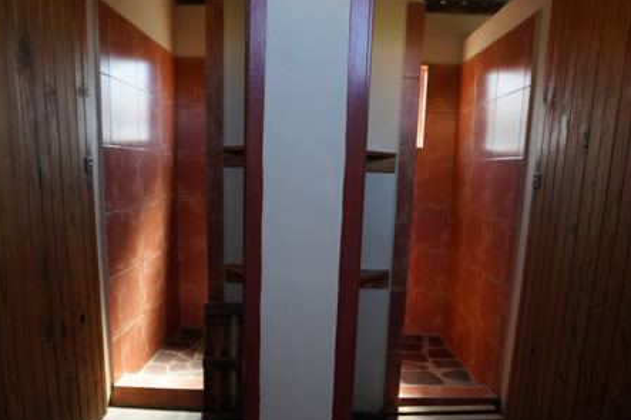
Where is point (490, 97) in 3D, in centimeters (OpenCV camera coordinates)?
(128, -81, 296)

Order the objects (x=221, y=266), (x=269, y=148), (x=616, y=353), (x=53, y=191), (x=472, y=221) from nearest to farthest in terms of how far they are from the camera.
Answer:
(x=269, y=148) < (x=616, y=353) < (x=53, y=191) < (x=221, y=266) < (x=472, y=221)

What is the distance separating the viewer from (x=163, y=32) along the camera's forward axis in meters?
3.24

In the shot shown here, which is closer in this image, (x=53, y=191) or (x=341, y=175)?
(x=341, y=175)

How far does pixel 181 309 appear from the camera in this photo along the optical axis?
11.7 feet

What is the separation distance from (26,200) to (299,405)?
140cm

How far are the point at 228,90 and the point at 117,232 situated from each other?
44.7 inches

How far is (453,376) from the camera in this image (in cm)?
284

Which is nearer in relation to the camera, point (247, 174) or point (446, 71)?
point (247, 174)

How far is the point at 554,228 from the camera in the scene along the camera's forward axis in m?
1.92

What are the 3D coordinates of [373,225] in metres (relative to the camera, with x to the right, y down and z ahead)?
(0.36, 0.10, 2.43)

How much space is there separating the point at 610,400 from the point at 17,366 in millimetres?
2303

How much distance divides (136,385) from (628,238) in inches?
106

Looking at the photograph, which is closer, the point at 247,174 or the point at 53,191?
the point at 247,174

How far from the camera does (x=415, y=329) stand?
360 cm

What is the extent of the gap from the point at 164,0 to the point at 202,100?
768mm

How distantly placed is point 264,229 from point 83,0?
189cm

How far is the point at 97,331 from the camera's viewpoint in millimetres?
2163

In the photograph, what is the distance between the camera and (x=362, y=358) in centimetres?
246

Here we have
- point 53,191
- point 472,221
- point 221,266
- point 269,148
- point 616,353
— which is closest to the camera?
point 269,148

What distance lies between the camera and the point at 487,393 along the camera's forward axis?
2.53m

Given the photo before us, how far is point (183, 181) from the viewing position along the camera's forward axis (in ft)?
11.6

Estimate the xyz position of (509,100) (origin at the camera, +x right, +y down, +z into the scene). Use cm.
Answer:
(128, -71, 267)
